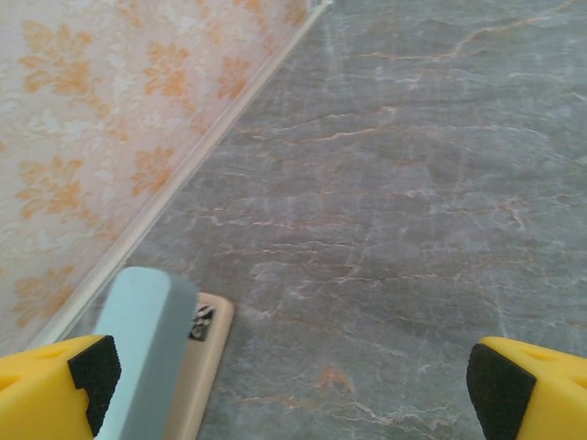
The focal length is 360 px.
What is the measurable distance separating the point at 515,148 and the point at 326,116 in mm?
136

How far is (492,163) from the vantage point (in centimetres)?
22.9

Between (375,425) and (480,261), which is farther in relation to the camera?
(480,261)

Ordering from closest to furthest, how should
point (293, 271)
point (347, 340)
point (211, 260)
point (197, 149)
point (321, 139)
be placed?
point (347, 340), point (293, 271), point (211, 260), point (321, 139), point (197, 149)

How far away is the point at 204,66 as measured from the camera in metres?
0.360

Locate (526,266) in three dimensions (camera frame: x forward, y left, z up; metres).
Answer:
(0.191, -0.127, -0.024)

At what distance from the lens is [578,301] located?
0.176 metres

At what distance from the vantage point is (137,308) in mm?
164

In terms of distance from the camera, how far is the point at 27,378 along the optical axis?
6.8 centimetres

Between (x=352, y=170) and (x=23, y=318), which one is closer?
(x=352, y=170)

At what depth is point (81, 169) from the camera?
0.287 meters

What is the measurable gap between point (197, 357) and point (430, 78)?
263mm

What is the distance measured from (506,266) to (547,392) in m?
0.144

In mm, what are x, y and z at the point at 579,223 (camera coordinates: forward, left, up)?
(196, -159, -1)

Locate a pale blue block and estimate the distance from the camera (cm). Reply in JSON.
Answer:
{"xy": [148, 331], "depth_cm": 15.7}

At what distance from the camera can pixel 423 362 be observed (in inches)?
7.07

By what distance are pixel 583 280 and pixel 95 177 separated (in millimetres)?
340

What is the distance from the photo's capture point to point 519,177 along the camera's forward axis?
219 millimetres
